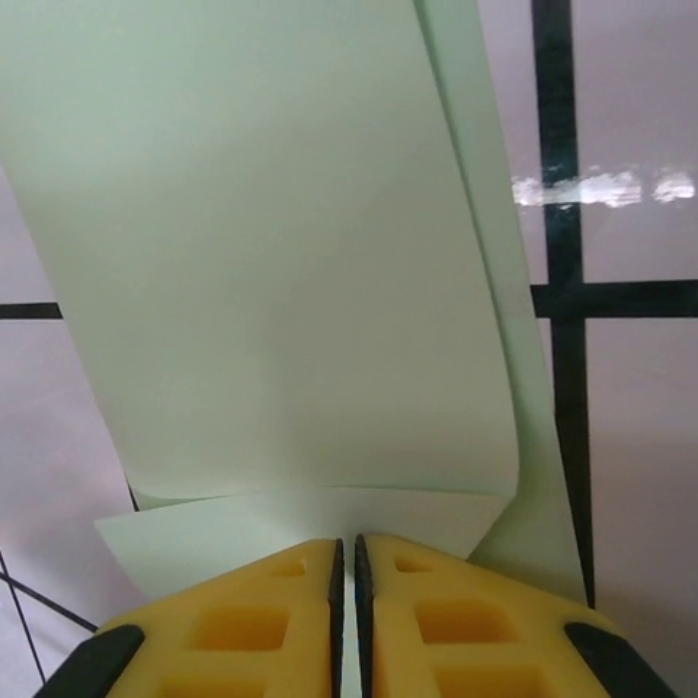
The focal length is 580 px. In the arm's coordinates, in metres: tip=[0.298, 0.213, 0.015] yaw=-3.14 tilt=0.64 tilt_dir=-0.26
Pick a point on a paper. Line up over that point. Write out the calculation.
Paper: at (233, 170)
Going straight down, the gripper lands at: (365, 553)
Offset right in the image ≈ -0.022 m
Offset up in the image ≈ 0.062 m
Image right, in the arm's axes = (cos(yaw), sin(yaw)) = (cos(-3.14), sin(-3.14)) = (-1.000, -0.002)
Image up, in the arm's axes = (-sin(yaw), cos(yaw)) = (0.002, -1.000)
Move = offset right · image right + offset up · image up = -0.022 · (-1.000, -0.002) + 0.062 · (0.002, -1.000) = (0.022, -0.062) m
Goal = tip + move = (0.298, 0.213) + (0.022, -0.062) = (0.320, 0.151) m
Distance to move = √(0.022² + (-0.062)²) = 0.066 m
Lined up already (within 0.02 m)? 0.066 ≥ 0.02, so no
